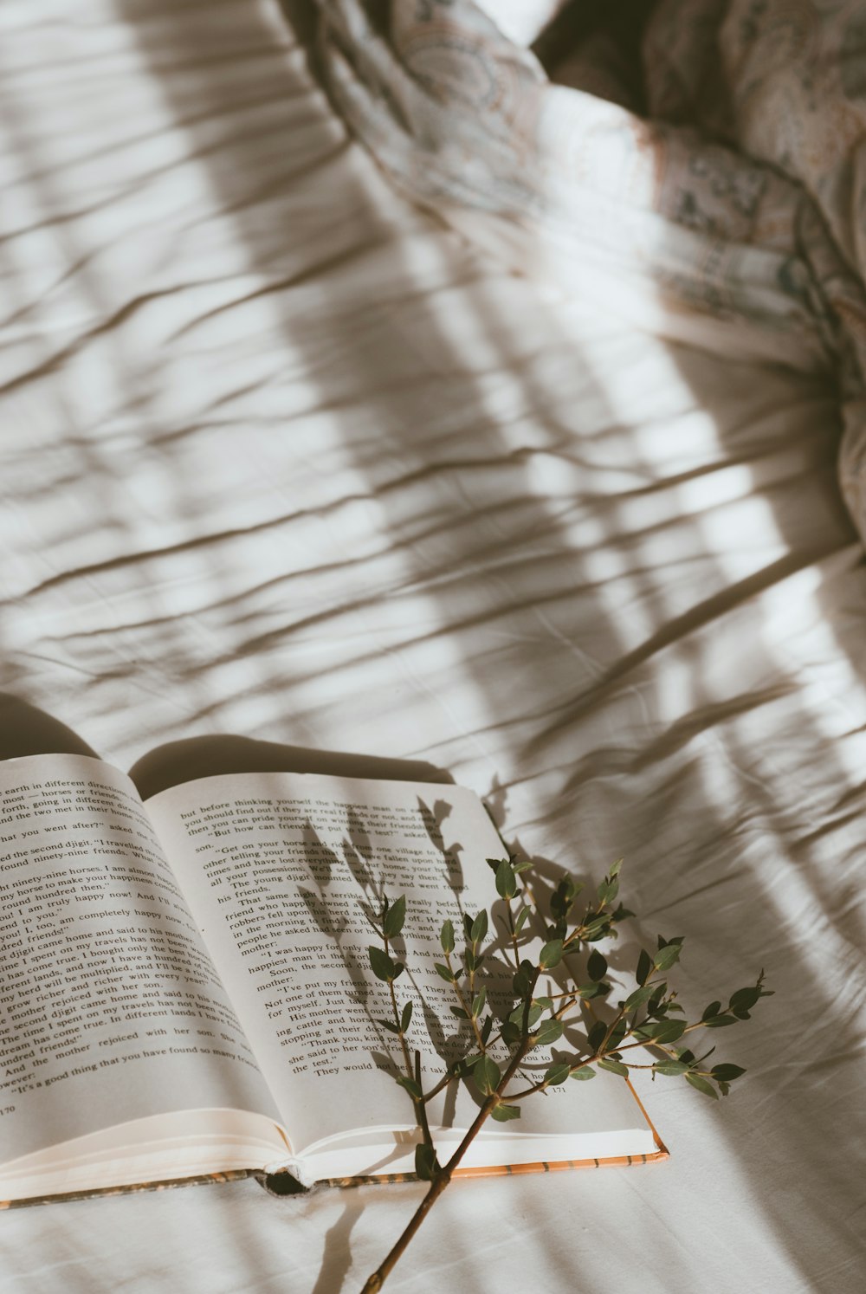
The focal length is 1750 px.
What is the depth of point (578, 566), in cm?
87.8
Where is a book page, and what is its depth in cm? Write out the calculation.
Pixel: (321, 933)
Endpoints: (220, 778), (512, 1131)
Apparent size = √((512 - 220)² + (1131 - 778)²) = 458 px
Actual size ≈ 17.5 cm
Distance = focal length · actual size / apparent size = 1750 · 17.5 / 458 = 66.9 cm
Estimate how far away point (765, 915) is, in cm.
73.9
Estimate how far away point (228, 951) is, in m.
0.65
